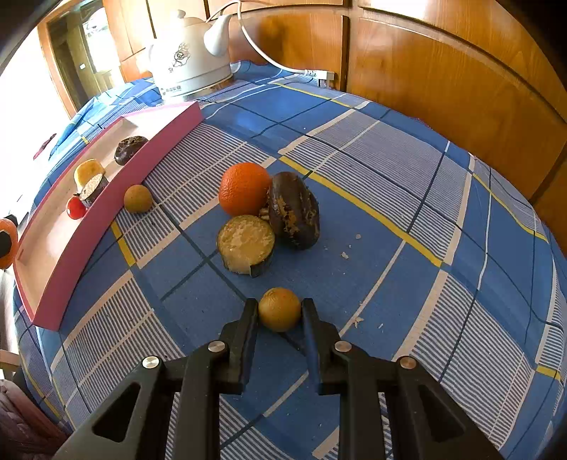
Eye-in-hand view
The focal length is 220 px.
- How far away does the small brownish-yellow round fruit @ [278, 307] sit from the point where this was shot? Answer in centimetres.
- approximately 10.7 cm
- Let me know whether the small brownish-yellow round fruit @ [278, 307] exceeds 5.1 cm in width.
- no
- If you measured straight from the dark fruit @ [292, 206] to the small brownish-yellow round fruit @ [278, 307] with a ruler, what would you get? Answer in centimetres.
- approximately 5.3 cm
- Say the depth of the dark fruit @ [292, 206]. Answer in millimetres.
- approximately 114 mm
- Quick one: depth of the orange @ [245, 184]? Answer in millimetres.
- approximately 132 mm
